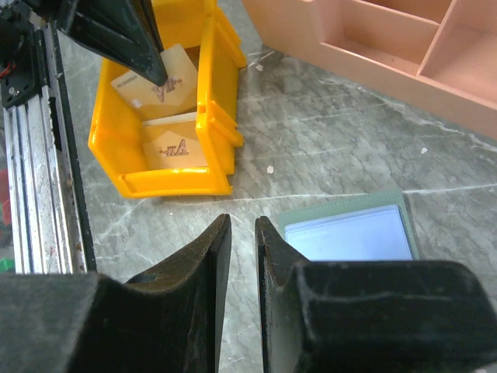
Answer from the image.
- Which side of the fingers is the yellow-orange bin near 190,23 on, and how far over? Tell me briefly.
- 6.1 cm to the left, more or less.
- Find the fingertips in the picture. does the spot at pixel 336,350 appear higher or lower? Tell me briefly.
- The spot at pixel 336,350 is lower in the picture.
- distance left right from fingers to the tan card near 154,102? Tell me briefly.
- Something like 9.6 cm to the left.
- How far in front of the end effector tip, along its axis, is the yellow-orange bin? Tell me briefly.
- 23.0 cm more.
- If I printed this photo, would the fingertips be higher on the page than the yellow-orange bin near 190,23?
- No.
